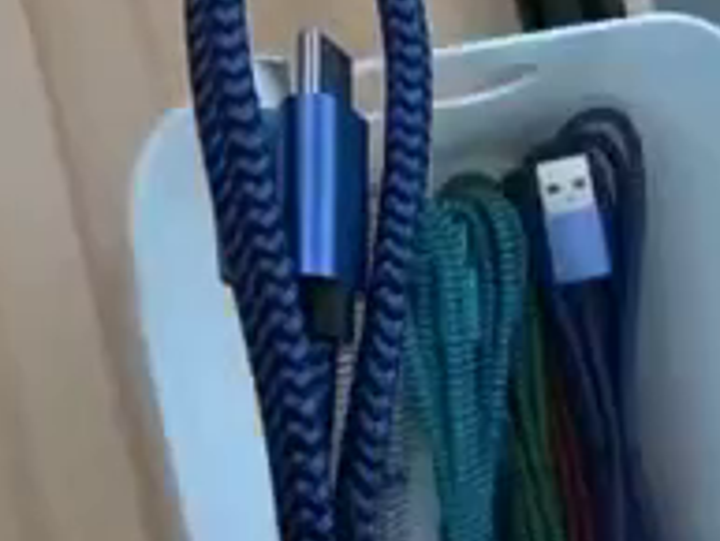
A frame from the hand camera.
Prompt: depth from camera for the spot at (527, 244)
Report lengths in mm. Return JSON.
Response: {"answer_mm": 298}

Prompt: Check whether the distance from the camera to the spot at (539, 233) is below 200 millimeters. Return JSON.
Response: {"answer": false}

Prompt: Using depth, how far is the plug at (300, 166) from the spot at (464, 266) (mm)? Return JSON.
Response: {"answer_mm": 188}

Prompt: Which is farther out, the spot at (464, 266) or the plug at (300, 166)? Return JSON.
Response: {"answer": "spot at (464, 266)"}

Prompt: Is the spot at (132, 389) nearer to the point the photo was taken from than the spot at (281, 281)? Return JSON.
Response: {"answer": false}

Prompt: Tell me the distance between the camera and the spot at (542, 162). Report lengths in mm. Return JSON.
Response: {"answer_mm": 296}

